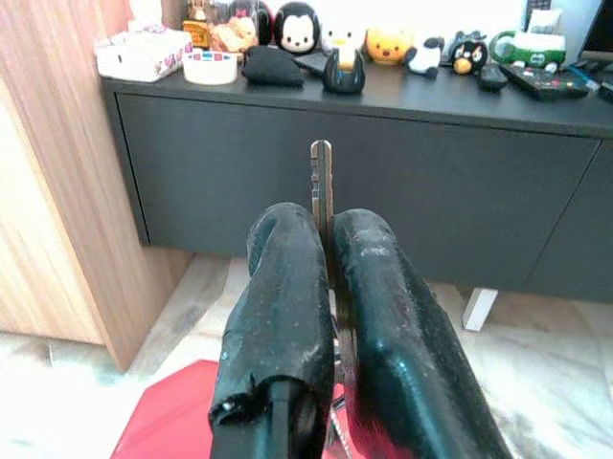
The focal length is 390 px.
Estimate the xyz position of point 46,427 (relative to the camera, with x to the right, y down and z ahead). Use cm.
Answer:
(-48.2, 39.0, 71.7)

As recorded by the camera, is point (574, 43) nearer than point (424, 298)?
No

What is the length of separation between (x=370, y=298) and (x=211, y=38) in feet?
2.725

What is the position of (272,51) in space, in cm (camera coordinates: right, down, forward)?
(-6.0, -32.3, 73.1)

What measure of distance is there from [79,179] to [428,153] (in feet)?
1.831

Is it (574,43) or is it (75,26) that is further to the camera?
(574,43)

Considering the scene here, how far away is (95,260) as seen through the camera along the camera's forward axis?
669 mm

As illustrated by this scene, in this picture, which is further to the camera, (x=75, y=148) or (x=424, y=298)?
(x=75, y=148)

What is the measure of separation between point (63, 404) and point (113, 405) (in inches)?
3.84

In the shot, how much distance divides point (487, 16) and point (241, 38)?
21.71 inches

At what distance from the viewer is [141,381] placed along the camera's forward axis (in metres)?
0.798

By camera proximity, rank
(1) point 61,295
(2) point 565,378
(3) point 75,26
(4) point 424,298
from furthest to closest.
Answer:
(2) point 565,378, (1) point 61,295, (3) point 75,26, (4) point 424,298

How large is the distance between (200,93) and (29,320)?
1.856 ft

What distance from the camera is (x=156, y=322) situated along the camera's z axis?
91.8 centimetres

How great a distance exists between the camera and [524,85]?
2.289 ft

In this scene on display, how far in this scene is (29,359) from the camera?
32.63 inches

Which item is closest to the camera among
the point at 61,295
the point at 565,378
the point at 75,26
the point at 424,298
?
the point at 424,298

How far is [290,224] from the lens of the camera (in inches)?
3.09

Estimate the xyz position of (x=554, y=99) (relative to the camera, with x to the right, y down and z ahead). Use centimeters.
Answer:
(43.4, -20.9, 66.3)

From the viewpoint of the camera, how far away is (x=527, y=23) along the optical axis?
0.826m

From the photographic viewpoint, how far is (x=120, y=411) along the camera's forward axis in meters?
0.745

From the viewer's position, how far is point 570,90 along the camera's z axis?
0.675m

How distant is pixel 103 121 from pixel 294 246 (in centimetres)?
69.4
